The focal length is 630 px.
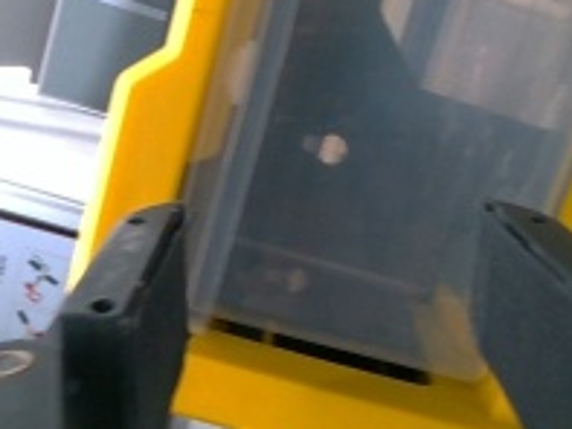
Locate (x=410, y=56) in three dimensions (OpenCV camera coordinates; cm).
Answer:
(2.6, -3.3, 13.4)

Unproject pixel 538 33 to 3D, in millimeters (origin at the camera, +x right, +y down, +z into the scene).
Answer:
(53, -38, 134)

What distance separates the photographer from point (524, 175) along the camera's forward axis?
140mm

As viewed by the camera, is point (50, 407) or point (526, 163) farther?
point (526, 163)

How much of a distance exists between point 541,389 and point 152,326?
0.051 metres

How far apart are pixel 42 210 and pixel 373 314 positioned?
1279 mm

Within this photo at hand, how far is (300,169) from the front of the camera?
5.46 inches

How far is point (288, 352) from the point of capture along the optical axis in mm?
148

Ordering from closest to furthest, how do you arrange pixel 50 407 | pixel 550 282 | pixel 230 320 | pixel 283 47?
pixel 50 407, pixel 550 282, pixel 283 47, pixel 230 320

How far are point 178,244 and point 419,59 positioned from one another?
0.071 metres

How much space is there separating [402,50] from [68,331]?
94 mm

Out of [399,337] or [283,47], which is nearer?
[283,47]

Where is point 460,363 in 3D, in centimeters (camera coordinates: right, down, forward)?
(4.1, 3.5, 15.0)

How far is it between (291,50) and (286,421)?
0.265 feet

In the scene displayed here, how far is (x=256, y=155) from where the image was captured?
131 millimetres

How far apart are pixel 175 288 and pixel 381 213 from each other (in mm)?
64

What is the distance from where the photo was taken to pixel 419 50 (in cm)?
13.4

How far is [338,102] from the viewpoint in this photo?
5.35 inches

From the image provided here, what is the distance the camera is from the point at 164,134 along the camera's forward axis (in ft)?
0.409

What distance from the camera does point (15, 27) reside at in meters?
2.424

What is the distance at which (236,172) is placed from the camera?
13.0cm

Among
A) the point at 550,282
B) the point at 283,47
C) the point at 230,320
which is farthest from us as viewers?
the point at 230,320
